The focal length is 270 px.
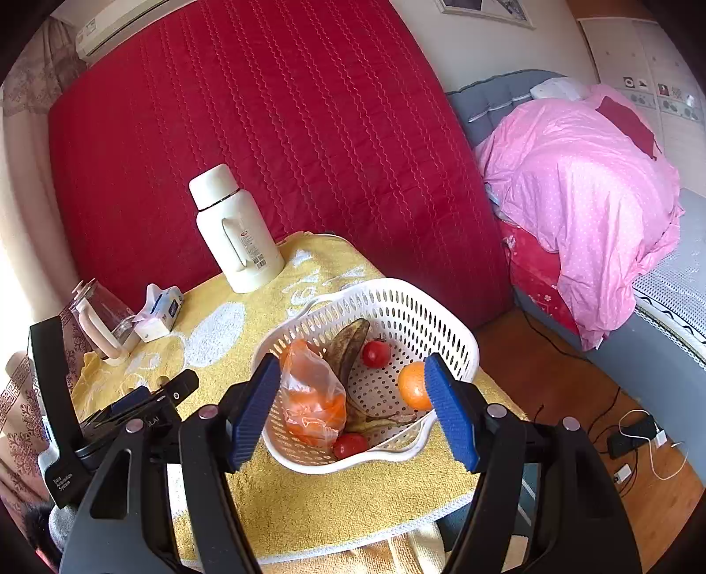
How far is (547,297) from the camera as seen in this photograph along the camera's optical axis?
854 millimetres

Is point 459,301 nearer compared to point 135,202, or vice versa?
point 135,202

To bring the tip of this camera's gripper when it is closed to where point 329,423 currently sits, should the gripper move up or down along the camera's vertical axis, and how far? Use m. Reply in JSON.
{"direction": "down", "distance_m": 0.050}

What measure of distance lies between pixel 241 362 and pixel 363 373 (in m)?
0.179

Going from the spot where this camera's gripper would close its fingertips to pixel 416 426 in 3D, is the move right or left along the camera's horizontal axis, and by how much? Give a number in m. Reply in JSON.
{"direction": "right", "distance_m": 0.038}

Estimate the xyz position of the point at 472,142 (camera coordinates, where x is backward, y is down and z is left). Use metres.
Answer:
(-1.092, -0.718, -0.603)

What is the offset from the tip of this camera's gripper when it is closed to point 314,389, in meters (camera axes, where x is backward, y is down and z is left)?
(-0.051, 0.034, 0.026)

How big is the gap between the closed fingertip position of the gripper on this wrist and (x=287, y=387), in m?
0.079

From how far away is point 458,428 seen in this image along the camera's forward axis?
78 millimetres

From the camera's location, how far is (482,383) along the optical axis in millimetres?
220

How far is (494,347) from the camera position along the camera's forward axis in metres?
1.001

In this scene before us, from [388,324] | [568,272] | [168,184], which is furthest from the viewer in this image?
[168,184]

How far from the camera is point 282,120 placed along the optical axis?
2.610 ft

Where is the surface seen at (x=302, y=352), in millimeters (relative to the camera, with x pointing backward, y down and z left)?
(-194, 46, 34)

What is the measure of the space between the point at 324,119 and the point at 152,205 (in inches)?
27.39

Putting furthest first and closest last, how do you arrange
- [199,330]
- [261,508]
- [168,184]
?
[168,184] → [199,330] → [261,508]

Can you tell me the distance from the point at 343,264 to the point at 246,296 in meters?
0.190

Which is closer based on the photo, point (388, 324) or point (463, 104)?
point (388, 324)

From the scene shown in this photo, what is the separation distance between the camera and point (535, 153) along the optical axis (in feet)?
2.555

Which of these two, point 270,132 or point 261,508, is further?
point 270,132

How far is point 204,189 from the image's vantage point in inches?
16.11

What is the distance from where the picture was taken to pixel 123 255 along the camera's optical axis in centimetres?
76.9

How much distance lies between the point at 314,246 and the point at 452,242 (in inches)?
25.15

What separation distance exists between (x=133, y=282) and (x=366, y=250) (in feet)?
3.007

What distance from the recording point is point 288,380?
0.185 m

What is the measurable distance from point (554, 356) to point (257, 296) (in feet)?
3.521

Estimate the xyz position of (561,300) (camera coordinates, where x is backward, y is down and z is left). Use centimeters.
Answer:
(-77.6, 4.1, -78.2)
